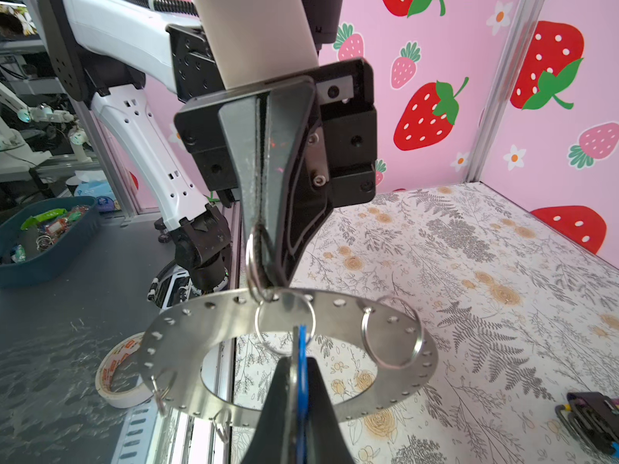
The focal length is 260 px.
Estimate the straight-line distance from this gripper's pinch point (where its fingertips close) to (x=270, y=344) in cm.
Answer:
33.2

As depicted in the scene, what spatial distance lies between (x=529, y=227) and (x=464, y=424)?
0.494m

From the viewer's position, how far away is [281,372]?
85 mm

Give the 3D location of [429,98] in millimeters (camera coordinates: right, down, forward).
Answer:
(318, -336, 704)

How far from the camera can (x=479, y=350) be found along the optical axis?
1.300ft

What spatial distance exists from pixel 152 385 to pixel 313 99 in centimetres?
13.5

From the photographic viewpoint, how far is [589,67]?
0.544 meters

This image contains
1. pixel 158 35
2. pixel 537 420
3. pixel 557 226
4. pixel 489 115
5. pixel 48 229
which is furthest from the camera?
pixel 489 115

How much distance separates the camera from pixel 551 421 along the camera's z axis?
328mm

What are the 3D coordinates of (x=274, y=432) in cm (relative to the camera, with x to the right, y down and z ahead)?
(-0.9, 4.5, 6.3)

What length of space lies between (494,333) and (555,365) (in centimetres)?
7.3

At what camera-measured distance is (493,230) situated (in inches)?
24.38

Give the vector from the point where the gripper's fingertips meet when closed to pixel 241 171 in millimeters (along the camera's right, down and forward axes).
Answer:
(-21, -70, 2)

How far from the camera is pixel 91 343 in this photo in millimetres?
404

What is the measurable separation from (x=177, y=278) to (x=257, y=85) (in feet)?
1.558

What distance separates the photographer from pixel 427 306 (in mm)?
457

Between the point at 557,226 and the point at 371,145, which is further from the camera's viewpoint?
the point at 557,226

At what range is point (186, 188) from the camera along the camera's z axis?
39.3 centimetres

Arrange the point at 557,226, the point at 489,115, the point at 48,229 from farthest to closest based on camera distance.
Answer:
the point at 489,115
the point at 557,226
the point at 48,229

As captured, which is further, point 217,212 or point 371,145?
point 217,212

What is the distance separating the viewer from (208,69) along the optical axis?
20.2 cm

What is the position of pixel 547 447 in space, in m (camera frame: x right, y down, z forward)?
(0.264, 0.226, 0.308)

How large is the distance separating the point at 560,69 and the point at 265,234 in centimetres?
83.5

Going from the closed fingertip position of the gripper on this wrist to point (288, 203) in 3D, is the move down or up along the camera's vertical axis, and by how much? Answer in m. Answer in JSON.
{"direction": "up", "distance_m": 0.058}

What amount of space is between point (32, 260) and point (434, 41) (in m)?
0.969

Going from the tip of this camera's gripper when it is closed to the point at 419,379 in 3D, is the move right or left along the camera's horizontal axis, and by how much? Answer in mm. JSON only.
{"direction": "right", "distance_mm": 48}

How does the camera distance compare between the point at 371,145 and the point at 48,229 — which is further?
the point at 48,229
